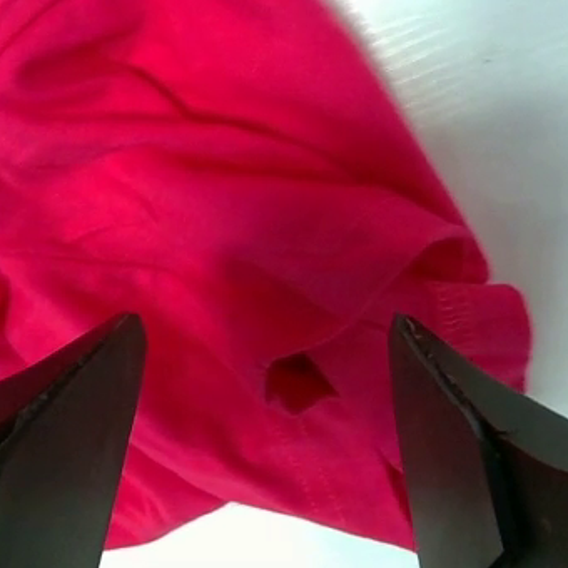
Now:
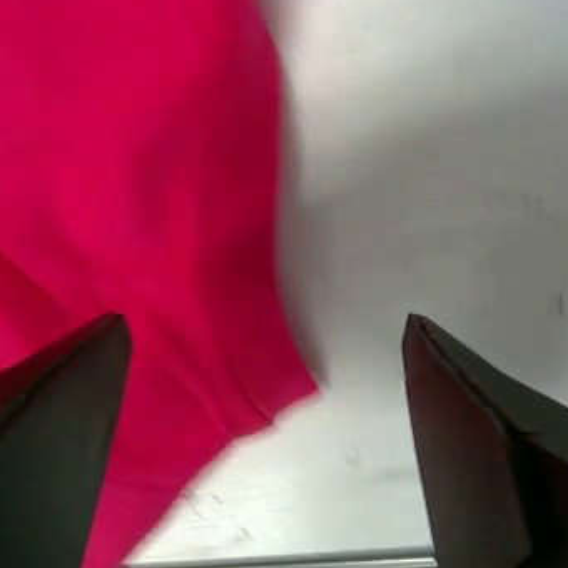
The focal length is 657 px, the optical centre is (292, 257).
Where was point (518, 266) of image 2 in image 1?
hidden
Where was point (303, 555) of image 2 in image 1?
out of view
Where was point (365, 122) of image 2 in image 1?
hidden
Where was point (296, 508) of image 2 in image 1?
out of view
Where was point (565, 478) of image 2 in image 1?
on the gripper
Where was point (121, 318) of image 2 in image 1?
on the gripper
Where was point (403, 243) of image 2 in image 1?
hidden
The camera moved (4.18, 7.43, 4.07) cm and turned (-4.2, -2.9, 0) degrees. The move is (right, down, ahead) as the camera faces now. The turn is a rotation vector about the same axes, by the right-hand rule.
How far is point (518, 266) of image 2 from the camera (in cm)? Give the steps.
Match in image 1: hidden, so can't triangulate
Estimated depth ≈ 18.0 cm
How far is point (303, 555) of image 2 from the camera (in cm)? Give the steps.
Match in image 1: out of view, so can't triangulate
Estimated depth ≈ 27.7 cm
